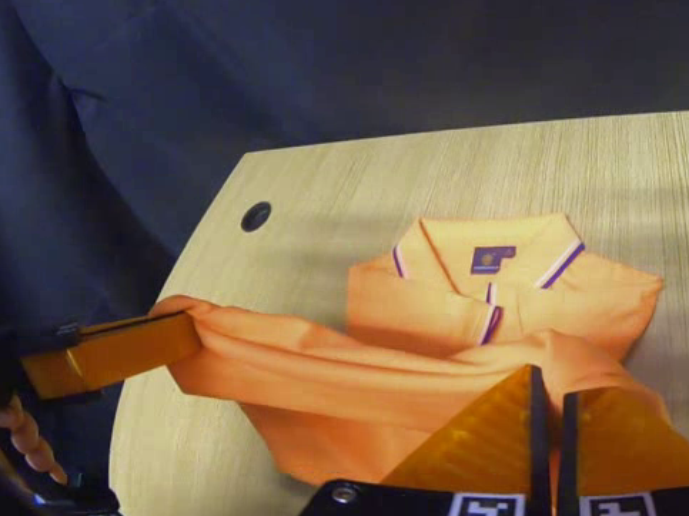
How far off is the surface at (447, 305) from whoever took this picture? Looks like 37.1 cm.
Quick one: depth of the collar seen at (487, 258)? 38.0 cm, roughly.
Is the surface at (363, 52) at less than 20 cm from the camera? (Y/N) N.
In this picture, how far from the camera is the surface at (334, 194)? About 56.1 cm.
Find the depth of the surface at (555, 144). Depth: 42.0 cm.
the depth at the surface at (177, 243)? 90.2 cm, roughly.
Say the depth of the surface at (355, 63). About 46.9 cm from the camera.
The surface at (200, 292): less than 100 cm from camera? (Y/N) Y.
